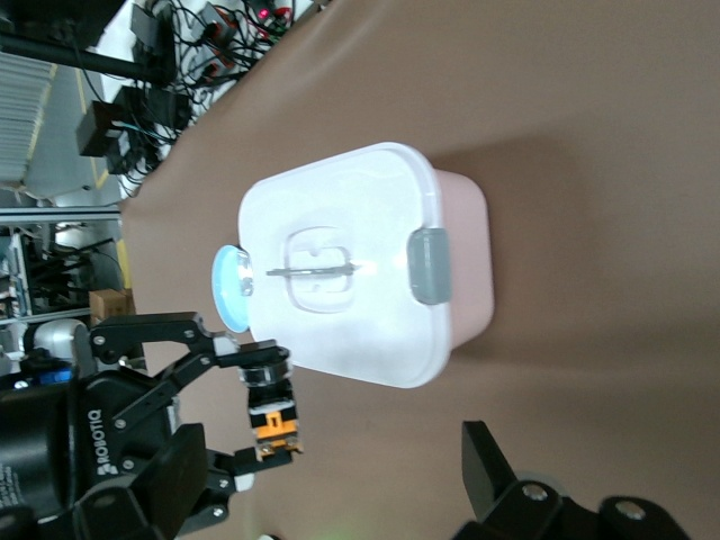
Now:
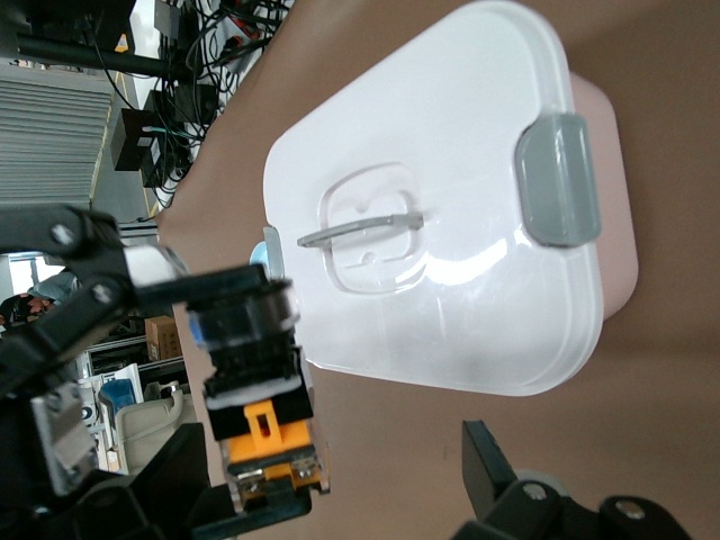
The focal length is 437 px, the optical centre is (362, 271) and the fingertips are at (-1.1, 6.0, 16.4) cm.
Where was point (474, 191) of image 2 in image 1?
[384, 260]
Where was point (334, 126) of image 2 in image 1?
[297, 191]
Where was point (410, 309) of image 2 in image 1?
[342, 327]
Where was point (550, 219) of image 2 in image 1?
[422, 288]
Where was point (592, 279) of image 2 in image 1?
[446, 323]
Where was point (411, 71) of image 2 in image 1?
[349, 174]
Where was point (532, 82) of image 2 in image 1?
[418, 205]
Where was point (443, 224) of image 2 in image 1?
[366, 276]
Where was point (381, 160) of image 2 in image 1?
[329, 224]
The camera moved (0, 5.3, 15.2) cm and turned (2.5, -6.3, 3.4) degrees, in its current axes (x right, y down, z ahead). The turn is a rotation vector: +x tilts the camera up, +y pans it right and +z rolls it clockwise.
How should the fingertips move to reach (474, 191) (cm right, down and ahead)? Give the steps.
In image 1: (384, 260)
Lens distortion: small
With the camera's turn undone = (384, 260) rotated by (-2.5, 6.3, -3.4) degrees = (432, 276)
Disparity in y = 276 - 191 = 85 px
Pixels from centre = 276 - 271 = 5 px
Depth = (focal length * move down - pixels from centre * move ahead) / disparity = (437 * 5.3 - 5 * 15.2) / 85 = (2316.1 - 76) / 85 = 2240.1 / 85 = 26.4 cm
Right of the camera = (x - centre x) * depth / focal length = (474 - 362) * 26.4 / 437 = 6.8 cm
Down from the camera = (y - centre y) * depth / focal length = (191 - 271) * 26.4 / 437 = -4.8 cm
From the fingertips = (right, down, depth) - fingertips = (6.8, -4.8, 26.4) - (-1.1, 6.0, 16.4) = (7.9, -10.8, 10.0) cm
Between the fingers? no
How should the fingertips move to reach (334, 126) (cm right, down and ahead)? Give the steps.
In image 1: (297, 191)
Lens distortion: small
With the camera's turn undone = (297, 191) rotated by (-2.5, 6.3, -3.4) degrees = (342, 214)
Disparity in y = 214 - 126 = 88 px
Pixels from centre = 214 - 271 = -57 px
Depth = (focal length * move down - pixels from centre * move ahead) / disparity = (437 * 5.3 - (-57) * 15.2) / 88 = (2316.1 - (-866.4)) / 88 = 3182.5 / 88 = 36.2 cm
Right of the camera = (x - centre x) * depth / focal length = (334 - 362) * 36.2 / 437 = -2.3 cm
Down from the camera = (y - centre y) * depth / focal length = (126 - 271) * 36.2 / 437 = -12.0 cm
From the fingertips = (right, down, depth) - fingertips = (-2.3, -12.0, 36.2) - (-1.1, 6.0, 16.4) = (-1.2, -18.0, 19.8) cm
Between the fingers? no
